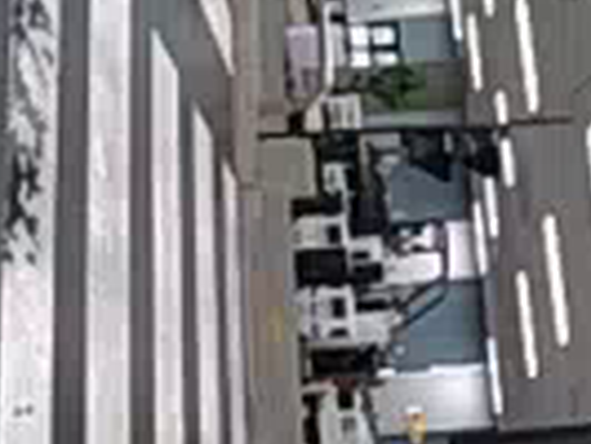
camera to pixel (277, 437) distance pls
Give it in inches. 280.9in
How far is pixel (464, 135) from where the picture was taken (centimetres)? 717.5cm
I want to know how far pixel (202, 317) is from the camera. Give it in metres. 5.434m
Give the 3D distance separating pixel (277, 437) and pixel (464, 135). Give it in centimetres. 263.8cm
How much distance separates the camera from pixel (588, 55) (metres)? 6.769m
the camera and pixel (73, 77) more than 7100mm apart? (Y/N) N
